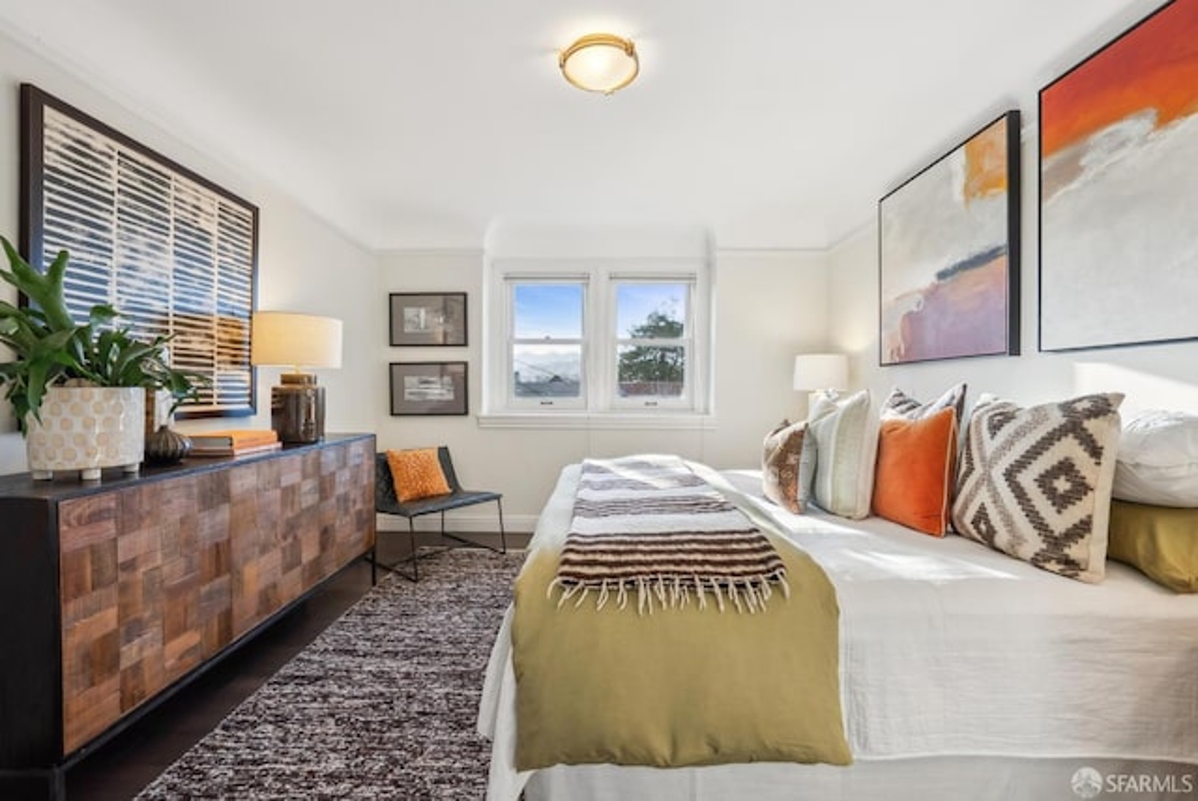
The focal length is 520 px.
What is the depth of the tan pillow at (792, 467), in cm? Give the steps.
Opposite edges: (796, 422), (796, 513)
True size ≈ 35.2 cm
Size in the image = 513 − 422 = 91 px
Distance from the camera = focal length × true size / size in the image = 520 × 35.2 / 91 = 201.1 cm
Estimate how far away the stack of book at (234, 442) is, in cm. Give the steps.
Opposite edges: (189, 447), (281, 442)
True size ≈ 34.3 cm
Size in the image = √((281 − 189)² + (447 − 442)²) = 92 px
Distance from the camera = focal length × true size / size in the image = 520 × 34.3 / 92 = 193.9 cm
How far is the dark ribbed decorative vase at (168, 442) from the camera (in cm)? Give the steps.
Opposite edges: (146, 445), (191, 445)
True size ≈ 15.4 cm
Size in the image = 191 − 146 = 45 px
Distance from the camera = focal length × true size / size in the image = 520 × 15.4 / 45 = 178.0 cm
